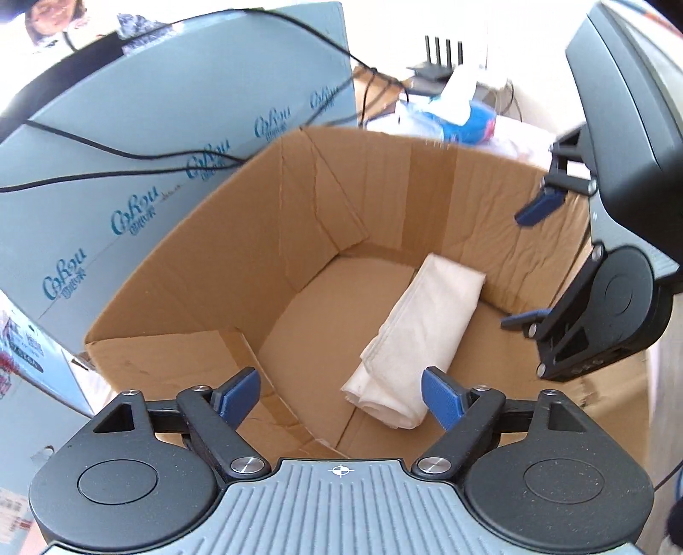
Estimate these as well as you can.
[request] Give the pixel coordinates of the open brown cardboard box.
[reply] (222, 265)
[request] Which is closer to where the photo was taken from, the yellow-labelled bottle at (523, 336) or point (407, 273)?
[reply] Not found.
